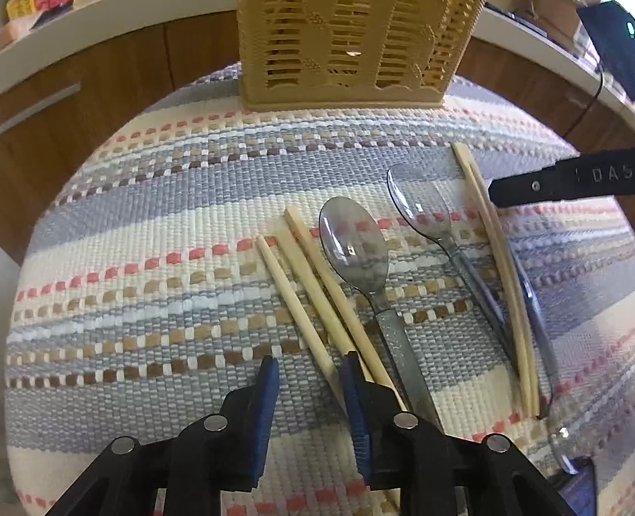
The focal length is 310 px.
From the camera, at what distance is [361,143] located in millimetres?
207

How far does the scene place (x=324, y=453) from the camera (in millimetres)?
109

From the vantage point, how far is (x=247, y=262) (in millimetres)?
151

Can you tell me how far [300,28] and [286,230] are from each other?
0.142 metres

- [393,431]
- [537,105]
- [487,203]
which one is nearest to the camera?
[393,431]

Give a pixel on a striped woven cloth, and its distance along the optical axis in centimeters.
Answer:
(160, 277), 14.3 centimeters

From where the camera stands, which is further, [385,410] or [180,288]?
[180,288]

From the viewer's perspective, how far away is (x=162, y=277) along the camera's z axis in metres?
0.143

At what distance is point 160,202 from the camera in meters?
0.167

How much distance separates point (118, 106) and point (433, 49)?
33.1 centimetres

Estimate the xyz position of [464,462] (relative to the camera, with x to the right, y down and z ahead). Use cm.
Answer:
(3.8, 5.0, 5.8)

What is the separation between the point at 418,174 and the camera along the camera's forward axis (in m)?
0.198

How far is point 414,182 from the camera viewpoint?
193mm

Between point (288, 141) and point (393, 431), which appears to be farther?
point (288, 141)

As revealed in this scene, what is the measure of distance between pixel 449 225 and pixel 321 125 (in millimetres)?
116

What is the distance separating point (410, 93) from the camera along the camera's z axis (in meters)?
0.232

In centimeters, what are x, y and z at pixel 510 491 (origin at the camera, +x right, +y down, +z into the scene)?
(4.2, 4.8, 4.2)

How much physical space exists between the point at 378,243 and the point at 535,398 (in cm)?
12.3

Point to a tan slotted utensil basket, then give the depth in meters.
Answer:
[355,32], 0.173 meters

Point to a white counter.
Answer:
(120,22)
